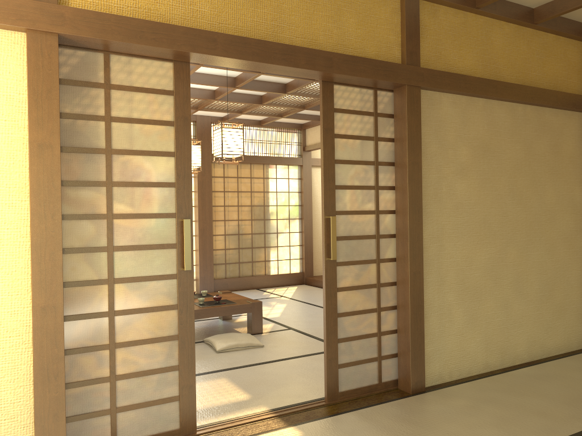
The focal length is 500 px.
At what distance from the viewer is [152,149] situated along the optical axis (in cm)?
291

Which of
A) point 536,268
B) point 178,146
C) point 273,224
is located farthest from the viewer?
point 273,224

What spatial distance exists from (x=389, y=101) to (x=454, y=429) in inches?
89.8

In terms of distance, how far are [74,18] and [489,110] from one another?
3154 millimetres

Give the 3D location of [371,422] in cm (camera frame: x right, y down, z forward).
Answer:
(50, 127, 313)

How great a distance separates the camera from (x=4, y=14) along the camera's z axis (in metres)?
2.37

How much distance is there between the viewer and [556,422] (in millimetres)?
3091

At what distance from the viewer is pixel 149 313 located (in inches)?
114

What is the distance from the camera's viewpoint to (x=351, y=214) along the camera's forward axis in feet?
11.8

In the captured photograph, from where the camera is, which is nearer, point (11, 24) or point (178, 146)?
point (11, 24)

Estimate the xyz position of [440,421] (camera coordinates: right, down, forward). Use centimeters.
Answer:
(93, 126, 313)

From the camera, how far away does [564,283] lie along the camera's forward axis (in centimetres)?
462

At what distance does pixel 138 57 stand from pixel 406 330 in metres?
2.56

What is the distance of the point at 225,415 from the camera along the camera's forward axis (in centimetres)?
328

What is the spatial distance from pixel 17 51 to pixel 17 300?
1.22m

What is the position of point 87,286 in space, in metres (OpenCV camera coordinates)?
(-1.10, 0.38, 2.74)

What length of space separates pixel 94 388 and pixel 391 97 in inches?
110

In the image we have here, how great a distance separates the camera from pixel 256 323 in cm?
552

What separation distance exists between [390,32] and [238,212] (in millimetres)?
5609

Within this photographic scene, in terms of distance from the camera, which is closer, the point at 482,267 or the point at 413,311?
the point at 413,311

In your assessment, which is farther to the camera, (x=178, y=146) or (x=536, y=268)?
(x=536, y=268)

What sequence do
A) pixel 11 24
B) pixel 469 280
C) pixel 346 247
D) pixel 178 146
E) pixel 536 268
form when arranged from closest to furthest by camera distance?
pixel 11 24 → pixel 178 146 → pixel 346 247 → pixel 469 280 → pixel 536 268

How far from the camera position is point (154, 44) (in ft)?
8.92
